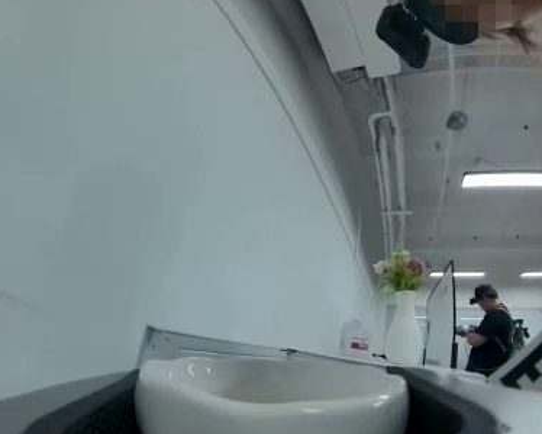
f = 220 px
- I'd like the distance from the camera to the surface at column 442, row 232.
- about 162.0in
- Measure how far the surface at column 345, row 157 and the surface at column 90, row 221 are from each other.
- about 104.1in
- depth of the surface at column 345, row 157
- about 101.8in
- What distance is the surface at column 112, row 121 from the camera at?
- about 16.9in
